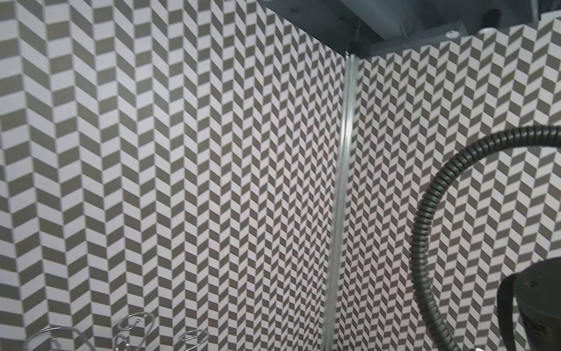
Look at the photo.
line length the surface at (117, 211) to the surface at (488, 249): 73 centimetres.
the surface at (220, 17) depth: 56 centimetres.
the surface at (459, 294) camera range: 54 centimetres.
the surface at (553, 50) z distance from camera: 46 centimetres.
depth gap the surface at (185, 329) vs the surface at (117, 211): 8 centimetres.
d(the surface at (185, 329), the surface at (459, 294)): 62 centimetres.
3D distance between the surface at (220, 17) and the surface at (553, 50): 62 centimetres.
